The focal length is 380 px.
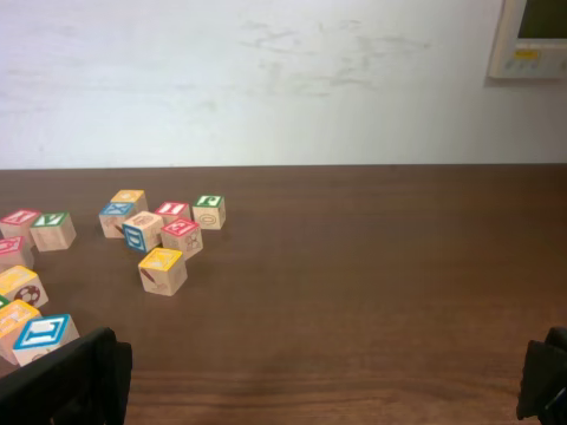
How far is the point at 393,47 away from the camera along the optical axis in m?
0.544

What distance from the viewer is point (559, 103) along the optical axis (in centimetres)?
58.3

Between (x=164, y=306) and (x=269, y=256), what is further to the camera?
(x=269, y=256)

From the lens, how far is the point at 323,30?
533mm

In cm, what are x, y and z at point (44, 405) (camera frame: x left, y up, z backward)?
(4.2, -3.4, -7.1)

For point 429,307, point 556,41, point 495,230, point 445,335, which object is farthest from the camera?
point 556,41

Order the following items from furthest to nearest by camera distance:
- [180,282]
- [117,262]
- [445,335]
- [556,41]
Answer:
[556,41]
[117,262]
[180,282]
[445,335]

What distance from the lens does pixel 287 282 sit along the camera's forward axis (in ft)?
1.244

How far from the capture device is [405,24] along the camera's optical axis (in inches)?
20.82

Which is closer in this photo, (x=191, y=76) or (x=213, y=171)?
(x=191, y=76)

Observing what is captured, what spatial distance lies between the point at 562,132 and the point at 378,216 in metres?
0.390

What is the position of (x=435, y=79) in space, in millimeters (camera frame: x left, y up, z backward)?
(-231, 202, -566)

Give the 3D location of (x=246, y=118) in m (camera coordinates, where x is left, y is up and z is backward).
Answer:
(0.056, 0.144, -0.594)

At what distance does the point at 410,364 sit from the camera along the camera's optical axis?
291 millimetres

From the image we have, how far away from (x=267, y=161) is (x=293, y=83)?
131 millimetres

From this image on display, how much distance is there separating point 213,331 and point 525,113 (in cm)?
58.2

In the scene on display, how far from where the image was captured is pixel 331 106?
58.5cm

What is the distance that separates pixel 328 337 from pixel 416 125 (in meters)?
0.413

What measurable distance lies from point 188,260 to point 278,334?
14.3 centimetres

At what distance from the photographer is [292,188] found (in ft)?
1.834

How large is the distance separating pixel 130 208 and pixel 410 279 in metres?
0.321

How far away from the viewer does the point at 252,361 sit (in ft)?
0.981

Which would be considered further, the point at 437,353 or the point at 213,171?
the point at 213,171
